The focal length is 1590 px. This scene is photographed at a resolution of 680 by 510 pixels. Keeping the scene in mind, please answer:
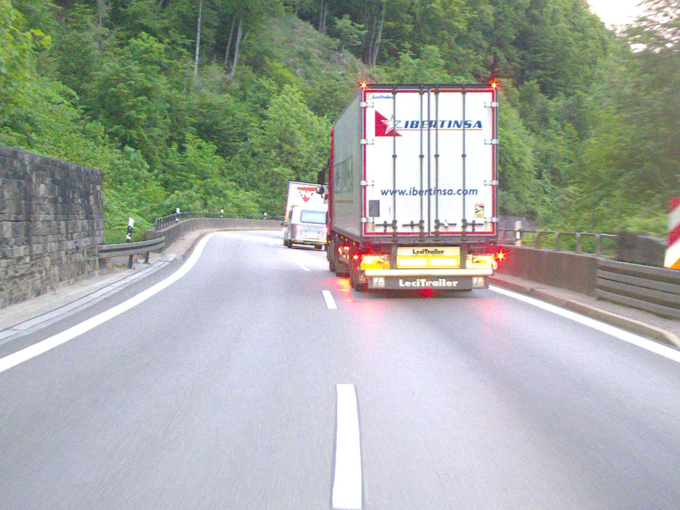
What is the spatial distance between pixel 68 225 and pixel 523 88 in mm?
8983

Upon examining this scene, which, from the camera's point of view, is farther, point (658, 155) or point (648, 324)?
point (658, 155)

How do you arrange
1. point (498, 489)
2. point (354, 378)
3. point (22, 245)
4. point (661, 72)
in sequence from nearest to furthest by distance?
point (498, 489)
point (354, 378)
point (22, 245)
point (661, 72)

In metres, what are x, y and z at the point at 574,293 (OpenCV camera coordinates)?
(4.32, 0.72, 29.17)

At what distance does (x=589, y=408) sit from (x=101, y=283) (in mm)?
21600

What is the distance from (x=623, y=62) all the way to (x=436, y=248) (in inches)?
697

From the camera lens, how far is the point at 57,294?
28.5 m

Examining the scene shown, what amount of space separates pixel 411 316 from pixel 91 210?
36.7ft

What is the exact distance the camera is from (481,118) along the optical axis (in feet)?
92.6

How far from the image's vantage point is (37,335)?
20.9 m

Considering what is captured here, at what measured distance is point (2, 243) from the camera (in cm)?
2383

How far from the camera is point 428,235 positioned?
92.6 ft

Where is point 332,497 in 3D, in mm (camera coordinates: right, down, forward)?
(-42, 1348, 8886)

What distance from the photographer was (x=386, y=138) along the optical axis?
28061 mm

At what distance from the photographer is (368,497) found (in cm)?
888

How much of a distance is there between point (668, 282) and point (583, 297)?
17.0 ft

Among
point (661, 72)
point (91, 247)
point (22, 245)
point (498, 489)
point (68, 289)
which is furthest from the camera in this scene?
point (661, 72)

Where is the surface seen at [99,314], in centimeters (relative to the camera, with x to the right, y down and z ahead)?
(-374, 93, 2484)

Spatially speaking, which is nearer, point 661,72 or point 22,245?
point 22,245

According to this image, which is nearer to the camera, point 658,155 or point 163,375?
point 163,375

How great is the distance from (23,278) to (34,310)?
59 cm

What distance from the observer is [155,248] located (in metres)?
43.7

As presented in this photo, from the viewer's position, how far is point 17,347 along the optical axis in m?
18.7
